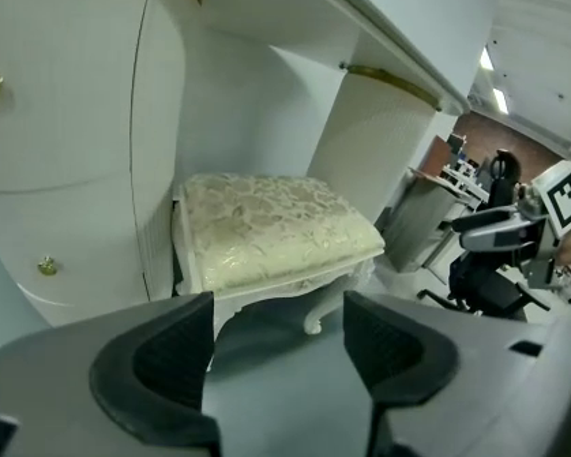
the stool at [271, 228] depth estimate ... 30.9 centimeters
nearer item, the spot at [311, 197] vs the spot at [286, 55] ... The spot at [311, 197]
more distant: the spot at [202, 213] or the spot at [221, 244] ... The spot at [202, 213]
